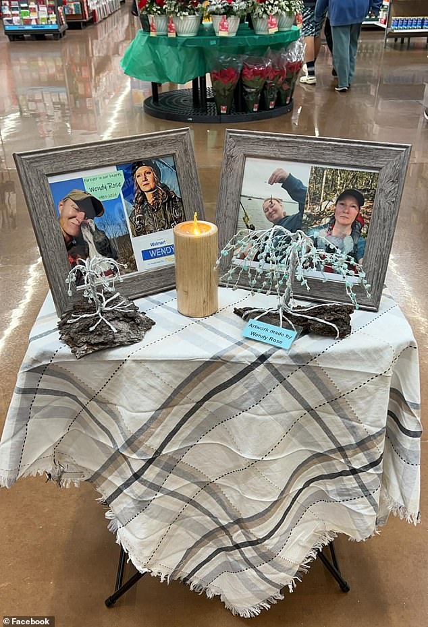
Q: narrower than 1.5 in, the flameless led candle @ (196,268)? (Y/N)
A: N.
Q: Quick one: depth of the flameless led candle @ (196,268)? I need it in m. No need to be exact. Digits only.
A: 1.44
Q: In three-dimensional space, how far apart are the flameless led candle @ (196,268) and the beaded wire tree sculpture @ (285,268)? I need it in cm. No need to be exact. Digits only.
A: 16
